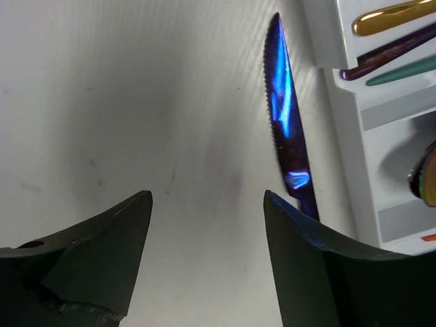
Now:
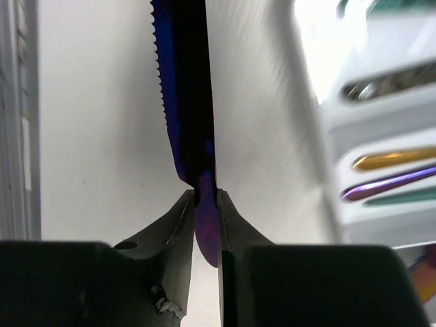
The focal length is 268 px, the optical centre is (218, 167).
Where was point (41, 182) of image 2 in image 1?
out of view
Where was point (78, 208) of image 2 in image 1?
[2, 135]
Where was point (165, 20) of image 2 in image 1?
moved
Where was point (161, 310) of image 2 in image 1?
on the gripper
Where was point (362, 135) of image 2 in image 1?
out of view
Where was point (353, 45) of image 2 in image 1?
out of view
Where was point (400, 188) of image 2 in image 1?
[407, 56]
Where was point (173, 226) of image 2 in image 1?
on the gripper
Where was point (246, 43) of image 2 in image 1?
out of view
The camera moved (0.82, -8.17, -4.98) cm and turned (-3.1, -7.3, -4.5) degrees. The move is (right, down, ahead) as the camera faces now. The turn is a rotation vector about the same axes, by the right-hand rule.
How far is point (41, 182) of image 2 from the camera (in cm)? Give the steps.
Match in image 1: out of view, so can't triangulate
Depth ≈ 24.3 cm
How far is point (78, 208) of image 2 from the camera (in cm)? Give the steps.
Match in image 1: (2, 135)
Lens distortion: small
With the camera's turn undone = (2, 135) rotated by (3.1, 7.3, 4.5) degrees = (55, 109)
Parallax in y = 109 - 208 = -99 px
Pixels from centre = 109 - 167 = -58 px
Depth = (focal length × move down - pixels from centre × move ahead) / parallax = (268 × (-8.17) - (-58) × (-4.98)) / (-99) = (-2189.56 - 288.84) / (-99) = -2478.4 / (-99) = 25.0 cm
